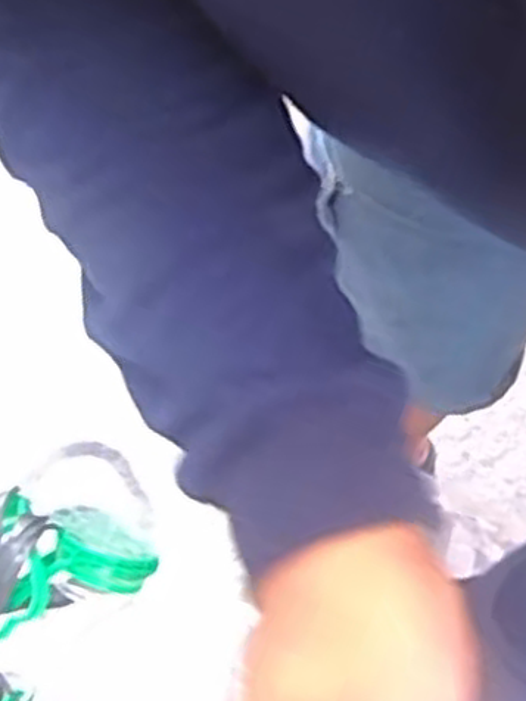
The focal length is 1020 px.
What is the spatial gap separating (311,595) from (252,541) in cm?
4.0

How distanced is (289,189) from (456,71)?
0.295ft

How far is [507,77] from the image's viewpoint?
222mm

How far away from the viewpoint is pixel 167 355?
0.283m

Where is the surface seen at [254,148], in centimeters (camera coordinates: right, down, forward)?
(-0.3, -6.1, 31.2)

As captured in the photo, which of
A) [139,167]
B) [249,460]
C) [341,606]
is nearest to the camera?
[341,606]

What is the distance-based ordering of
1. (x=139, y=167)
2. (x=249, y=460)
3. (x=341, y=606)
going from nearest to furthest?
(x=341, y=606) → (x=249, y=460) → (x=139, y=167)

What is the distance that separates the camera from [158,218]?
291 millimetres

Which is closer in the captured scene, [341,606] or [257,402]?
[341,606]

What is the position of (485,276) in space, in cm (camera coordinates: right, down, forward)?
(13.7, -4.6, 62.2)

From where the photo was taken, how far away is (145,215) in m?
0.293

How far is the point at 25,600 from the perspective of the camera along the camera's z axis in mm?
520

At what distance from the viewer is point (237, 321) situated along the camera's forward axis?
278 mm

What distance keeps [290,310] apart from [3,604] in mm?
305

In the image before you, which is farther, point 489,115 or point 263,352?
point 263,352

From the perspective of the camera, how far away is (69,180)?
30.5cm

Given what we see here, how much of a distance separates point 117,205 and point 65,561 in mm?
274

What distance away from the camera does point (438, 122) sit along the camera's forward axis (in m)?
0.262

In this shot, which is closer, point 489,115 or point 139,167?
point 489,115

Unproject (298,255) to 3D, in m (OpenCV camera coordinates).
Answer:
(0.010, -0.027, 0.295)

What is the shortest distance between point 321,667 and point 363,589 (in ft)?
0.071

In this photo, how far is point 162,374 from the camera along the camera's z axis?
11.21 inches

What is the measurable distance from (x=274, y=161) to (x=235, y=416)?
0.297ft
